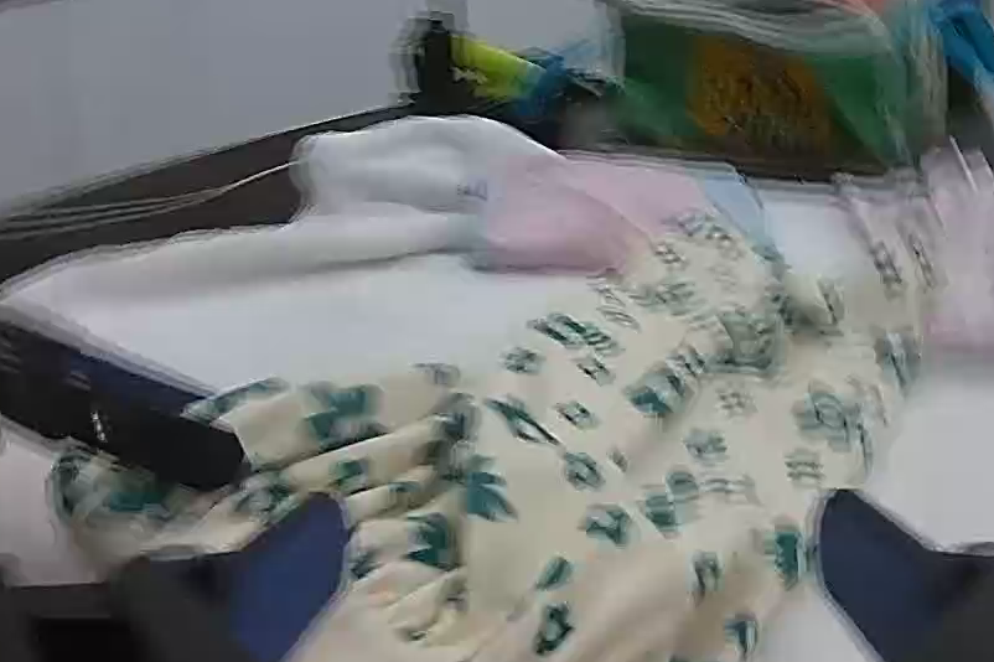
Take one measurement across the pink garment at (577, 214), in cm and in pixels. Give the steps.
Real span ≈ 11.5 cm
Edges: (483, 211), (672, 218)
Span in the image = √((672 − 483)² + (218 − 211)²) = 189 px
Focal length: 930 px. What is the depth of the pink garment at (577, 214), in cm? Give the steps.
Distance from the camera = focal length × real span / span in the image = 930 × 11.5 / 189 = 56.6 cm
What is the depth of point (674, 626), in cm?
20.9
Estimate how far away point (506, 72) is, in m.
0.994
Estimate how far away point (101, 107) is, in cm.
188.2
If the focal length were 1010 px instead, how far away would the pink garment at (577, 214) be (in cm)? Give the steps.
Distance from the camera = focal length × real span / span in the image = 1010 × 11.5 / 189 = 61.5 cm
